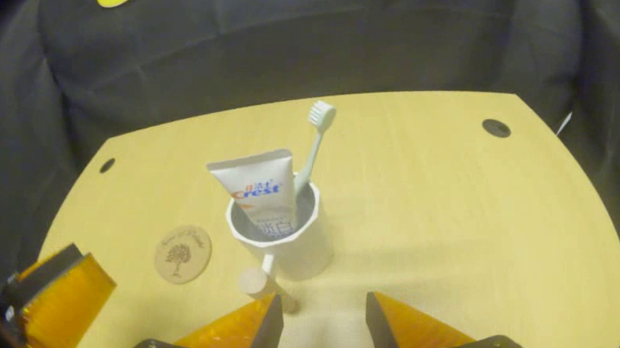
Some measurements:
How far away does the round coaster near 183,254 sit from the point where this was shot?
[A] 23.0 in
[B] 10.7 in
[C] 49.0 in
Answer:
B
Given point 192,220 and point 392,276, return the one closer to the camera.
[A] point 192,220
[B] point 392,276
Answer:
B
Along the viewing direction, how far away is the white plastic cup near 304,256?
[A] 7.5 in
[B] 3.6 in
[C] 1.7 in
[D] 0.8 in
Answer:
A
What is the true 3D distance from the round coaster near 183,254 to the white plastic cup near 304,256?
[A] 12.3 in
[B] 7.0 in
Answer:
B
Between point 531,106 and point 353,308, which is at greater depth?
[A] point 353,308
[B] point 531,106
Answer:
B
